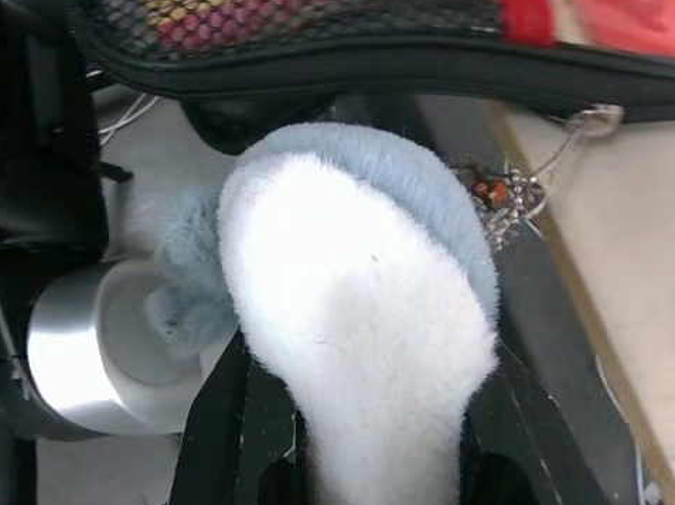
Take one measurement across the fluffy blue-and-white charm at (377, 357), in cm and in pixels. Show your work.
True size ≈ 5.0 cm
Edges: (241, 154), (459, 479)
Apparent size = sqrt((459 - 241)^2 + (479 - 154)^2) = 391 px
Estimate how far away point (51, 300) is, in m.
0.25
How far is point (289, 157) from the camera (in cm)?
7.1
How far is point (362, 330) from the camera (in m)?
0.06
